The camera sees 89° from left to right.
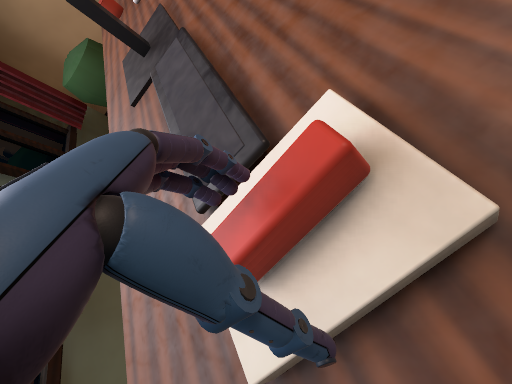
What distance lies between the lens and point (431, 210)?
0.665 feet

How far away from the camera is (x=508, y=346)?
0.602ft

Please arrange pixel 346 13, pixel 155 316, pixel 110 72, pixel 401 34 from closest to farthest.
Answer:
1. pixel 401 34
2. pixel 346 13
3. pixel 155 316
4. pixel 110 72

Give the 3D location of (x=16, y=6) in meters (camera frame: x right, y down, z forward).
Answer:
(-2.189, -1.695, 2.399)

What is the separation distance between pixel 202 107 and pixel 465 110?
1.293 ft

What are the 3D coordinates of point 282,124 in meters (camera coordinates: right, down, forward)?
(0.039, -0.100, 0.389)

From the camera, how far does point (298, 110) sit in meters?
0.378

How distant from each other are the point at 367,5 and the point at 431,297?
0.369m

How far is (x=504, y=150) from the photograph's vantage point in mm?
218

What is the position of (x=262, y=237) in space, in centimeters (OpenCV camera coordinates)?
(0.6, 3.9, 22.6)

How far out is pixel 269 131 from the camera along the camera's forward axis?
1.319ft

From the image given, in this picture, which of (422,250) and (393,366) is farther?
(393,366)

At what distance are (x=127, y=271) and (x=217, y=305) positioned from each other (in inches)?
1.33

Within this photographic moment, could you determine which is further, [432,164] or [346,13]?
[346,13]

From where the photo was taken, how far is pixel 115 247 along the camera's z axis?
79mm

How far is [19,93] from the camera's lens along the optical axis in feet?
7.128

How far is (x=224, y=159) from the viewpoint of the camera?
0.198 metres

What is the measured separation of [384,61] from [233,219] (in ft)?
0.857

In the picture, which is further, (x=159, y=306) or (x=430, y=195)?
(x=159, y=306)

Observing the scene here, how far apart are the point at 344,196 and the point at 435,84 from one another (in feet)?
0.512

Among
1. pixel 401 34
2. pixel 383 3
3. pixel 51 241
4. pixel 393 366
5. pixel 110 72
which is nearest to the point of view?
pixel 51 241

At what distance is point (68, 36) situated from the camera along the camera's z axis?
8.805 feet

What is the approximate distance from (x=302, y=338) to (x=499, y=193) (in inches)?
8.23
